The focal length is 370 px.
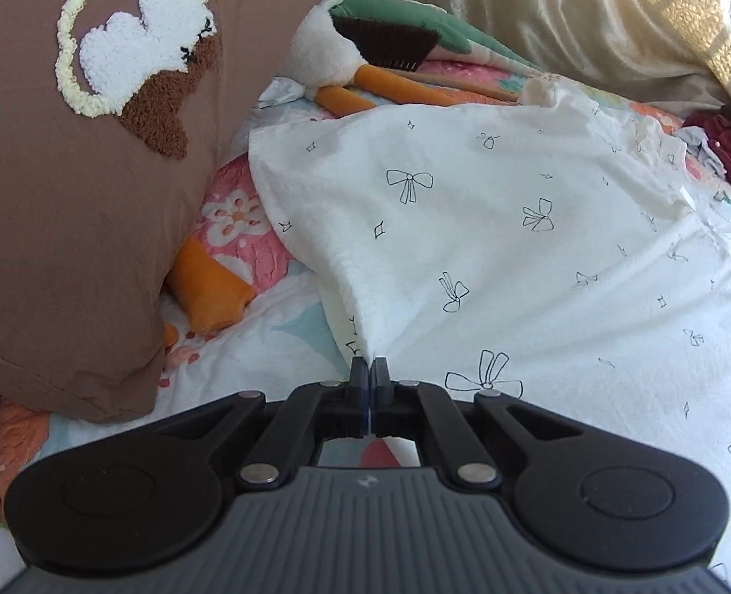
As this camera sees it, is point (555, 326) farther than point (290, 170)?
No

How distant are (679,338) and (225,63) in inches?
15.27

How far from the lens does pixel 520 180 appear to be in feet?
0.972

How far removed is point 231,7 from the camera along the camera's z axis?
182 mm

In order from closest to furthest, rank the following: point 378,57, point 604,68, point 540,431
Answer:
point 540,431 < point 378,57 < point 604,68

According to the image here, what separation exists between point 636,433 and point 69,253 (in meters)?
0.321

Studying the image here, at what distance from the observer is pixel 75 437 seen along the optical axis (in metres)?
0.146

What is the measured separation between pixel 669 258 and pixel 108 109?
0.414 meters

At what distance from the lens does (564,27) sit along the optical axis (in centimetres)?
59.2

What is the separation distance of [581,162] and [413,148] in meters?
0.183

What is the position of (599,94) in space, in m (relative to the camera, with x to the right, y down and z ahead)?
(0.441, -0.374, 0.520)

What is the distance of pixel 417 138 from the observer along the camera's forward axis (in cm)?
30.6

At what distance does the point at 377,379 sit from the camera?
0.382ft

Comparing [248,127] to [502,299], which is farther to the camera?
[248,127]

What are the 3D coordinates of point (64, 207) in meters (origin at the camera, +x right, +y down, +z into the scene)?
(-0.129, -0.037, 0.118)

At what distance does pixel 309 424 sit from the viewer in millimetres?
80

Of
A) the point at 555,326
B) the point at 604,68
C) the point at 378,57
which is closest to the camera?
the point at 555,326

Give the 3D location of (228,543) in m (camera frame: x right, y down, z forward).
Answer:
(-0.021, 0.038, 0.045)

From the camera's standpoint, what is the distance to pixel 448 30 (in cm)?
41.8

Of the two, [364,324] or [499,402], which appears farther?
[364,324]

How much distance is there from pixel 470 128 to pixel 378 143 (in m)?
0.108

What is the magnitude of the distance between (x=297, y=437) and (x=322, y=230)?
0.171 metres

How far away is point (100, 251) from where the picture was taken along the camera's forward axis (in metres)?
0.140
